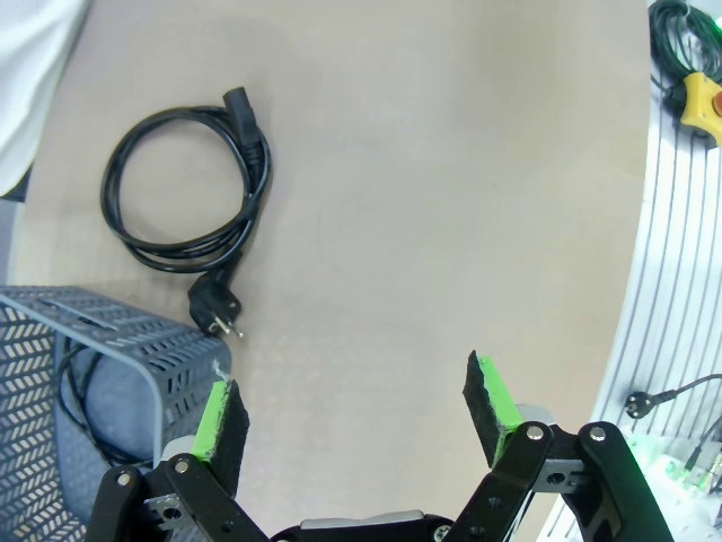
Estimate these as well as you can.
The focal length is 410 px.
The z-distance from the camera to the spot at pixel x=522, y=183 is 0.297 metres.
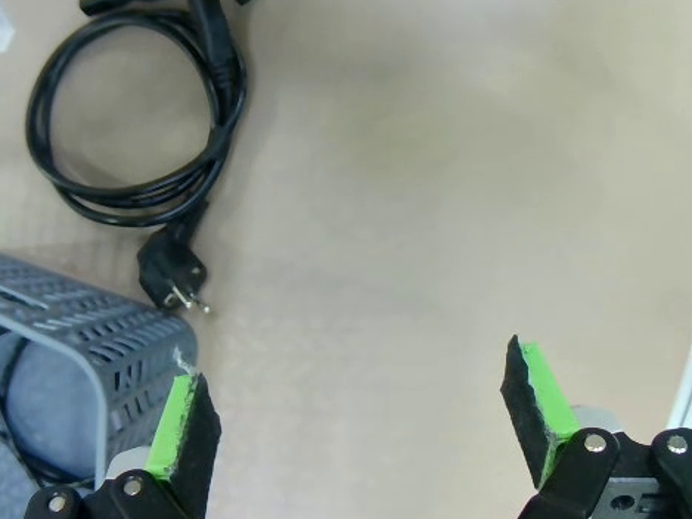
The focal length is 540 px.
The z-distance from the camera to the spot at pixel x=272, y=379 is 0.323 metres.
